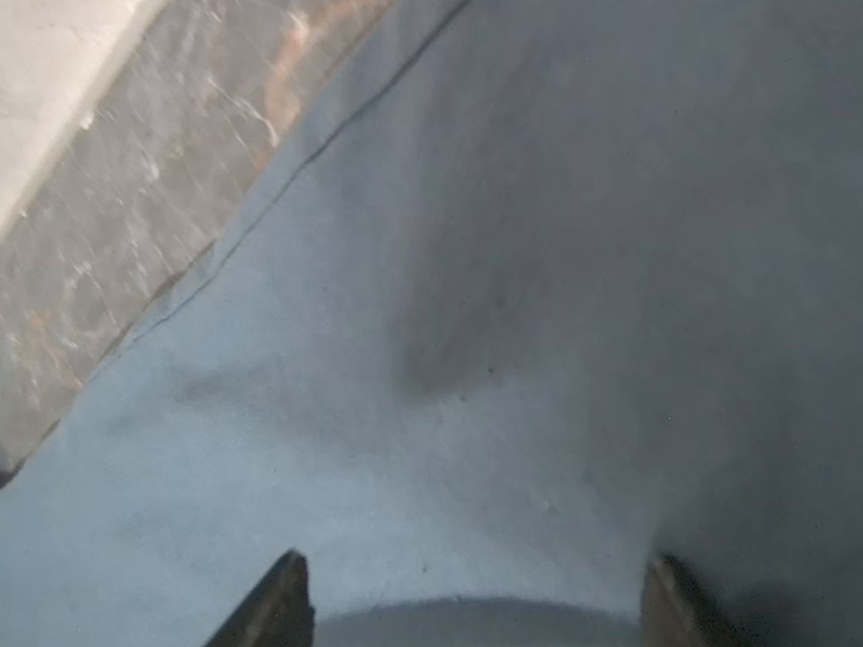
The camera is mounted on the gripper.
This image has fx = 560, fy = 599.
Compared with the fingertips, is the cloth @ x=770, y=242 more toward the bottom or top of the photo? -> Top.
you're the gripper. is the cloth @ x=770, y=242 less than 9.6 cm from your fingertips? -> Yes.
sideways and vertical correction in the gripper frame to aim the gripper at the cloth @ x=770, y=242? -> Right: 4.5 cm; up: 5.2 cm.
